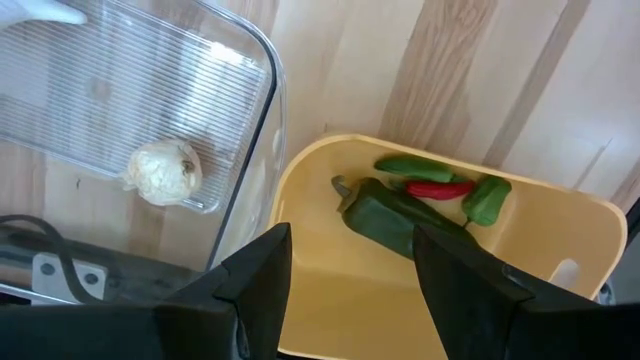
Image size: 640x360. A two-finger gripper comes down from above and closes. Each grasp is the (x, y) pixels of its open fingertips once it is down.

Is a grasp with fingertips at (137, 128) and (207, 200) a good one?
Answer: Yes

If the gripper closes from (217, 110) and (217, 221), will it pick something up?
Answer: No

